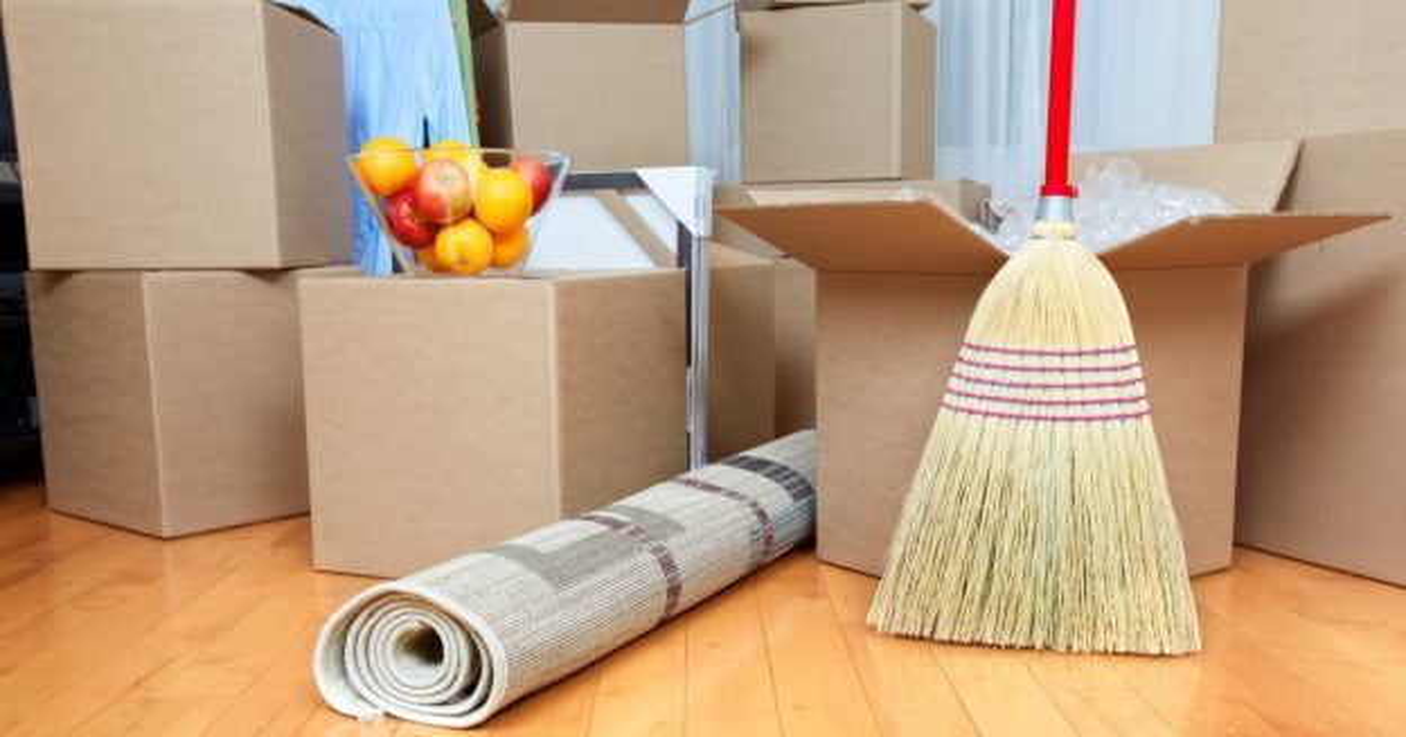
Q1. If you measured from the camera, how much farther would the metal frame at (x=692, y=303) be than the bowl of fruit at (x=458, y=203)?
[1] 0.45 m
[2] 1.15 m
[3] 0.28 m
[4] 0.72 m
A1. [3]

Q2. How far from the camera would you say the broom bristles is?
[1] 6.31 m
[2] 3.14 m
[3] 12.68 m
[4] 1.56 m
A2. [4]

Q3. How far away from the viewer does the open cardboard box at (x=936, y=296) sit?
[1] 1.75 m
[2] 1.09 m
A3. [1]

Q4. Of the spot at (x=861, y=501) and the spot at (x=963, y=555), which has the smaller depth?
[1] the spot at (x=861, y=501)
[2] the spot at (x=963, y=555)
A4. [2]

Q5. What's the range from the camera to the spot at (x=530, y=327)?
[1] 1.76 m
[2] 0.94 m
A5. [1]

